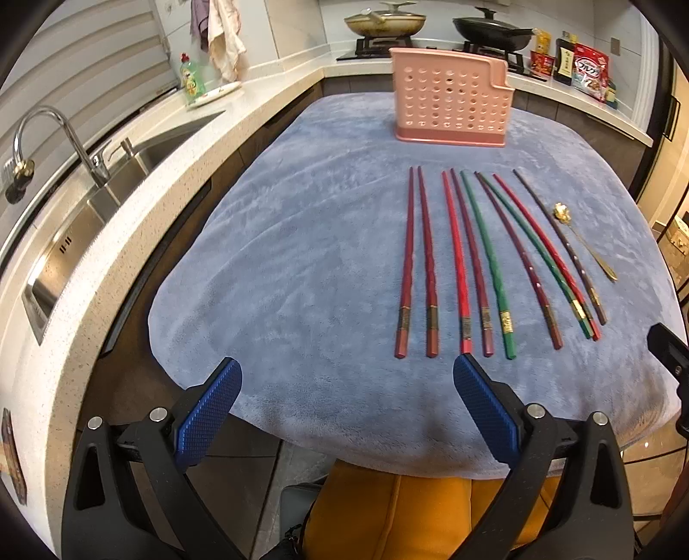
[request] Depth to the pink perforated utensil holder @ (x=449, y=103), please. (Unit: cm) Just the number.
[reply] 29.1
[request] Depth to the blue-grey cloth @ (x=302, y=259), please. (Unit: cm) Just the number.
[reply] 24.4
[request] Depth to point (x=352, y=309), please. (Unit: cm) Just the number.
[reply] 20.9
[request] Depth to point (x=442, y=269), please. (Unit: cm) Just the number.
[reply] 22.0
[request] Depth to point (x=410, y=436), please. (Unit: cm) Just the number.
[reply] 15.0
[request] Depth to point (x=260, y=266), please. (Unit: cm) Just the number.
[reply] 24.5
